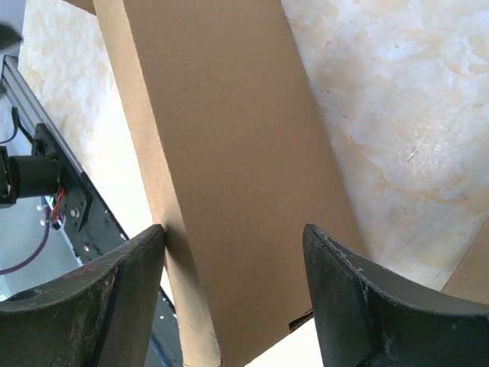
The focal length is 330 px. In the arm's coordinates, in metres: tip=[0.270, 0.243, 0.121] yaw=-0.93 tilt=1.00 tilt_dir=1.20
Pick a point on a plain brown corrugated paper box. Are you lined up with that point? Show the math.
Plain brown corrugated paper box: pixel (239, 167)
Going straight down, the gripper lands at: (234, 231)
Error right in the picture ≈ -0.006 m
Error up in the picture ≈ 0.028 m
Picture right, in the arm's axes = (cos(yaw), sin(yaw)) = (cos(-0.93), sin(-0.93)) = (0.598, -0.802)
Picture up, in the arm's axes = (-sin(yaw), cos(yaw)) = (0.802, 0.598)
Move = error right × picture right + error up × picture up = -0.006 × (0.598, -0.802) + 0.028 × (0.802, 0.598) = (0.019, 0.022) m
New position = tip + move = (0.270, 0.243) + (0.019, 0.022) = (0.289, 0.265) m
Length of the move = √(0.019² + 0.022²) = 0.029 m
Lined up (within 0.02 m)? 0.029 ≥ 0.02, so no
